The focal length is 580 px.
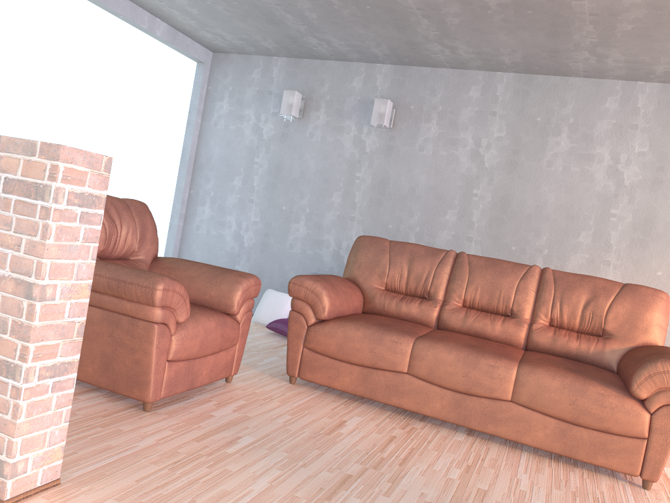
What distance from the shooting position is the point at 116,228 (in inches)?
122

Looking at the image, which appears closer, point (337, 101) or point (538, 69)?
point (538, 69)

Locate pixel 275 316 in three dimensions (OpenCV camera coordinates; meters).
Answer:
(-0.52, 0.56, 5.07)

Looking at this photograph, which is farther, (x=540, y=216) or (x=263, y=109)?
(x=263, y=109)

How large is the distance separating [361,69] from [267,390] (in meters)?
3.16

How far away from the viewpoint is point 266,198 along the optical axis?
552 cm

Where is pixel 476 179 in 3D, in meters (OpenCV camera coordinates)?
(1.17, -0.59, 4.81)

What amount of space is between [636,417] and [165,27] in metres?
4.66

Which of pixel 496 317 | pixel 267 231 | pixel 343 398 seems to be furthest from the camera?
pixel 267 231

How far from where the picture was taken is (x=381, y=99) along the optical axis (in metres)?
4.95

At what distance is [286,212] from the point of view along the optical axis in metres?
5.44

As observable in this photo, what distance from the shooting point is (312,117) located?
211 inches

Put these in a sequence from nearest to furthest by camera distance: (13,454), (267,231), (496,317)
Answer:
(13,454)
(496,317)
(267,231)

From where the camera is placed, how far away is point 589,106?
4512 mm

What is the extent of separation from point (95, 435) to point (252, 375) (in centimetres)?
132

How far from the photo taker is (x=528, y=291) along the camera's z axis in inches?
145

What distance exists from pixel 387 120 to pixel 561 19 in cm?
173

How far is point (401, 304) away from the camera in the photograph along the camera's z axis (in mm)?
3826

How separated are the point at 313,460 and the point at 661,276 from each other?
10.5ft

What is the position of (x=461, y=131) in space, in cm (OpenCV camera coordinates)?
(106, -101, 487)

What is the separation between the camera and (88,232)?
1781 millimetres

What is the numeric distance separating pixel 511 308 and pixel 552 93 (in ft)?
6.46

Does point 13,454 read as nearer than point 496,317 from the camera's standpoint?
Yes
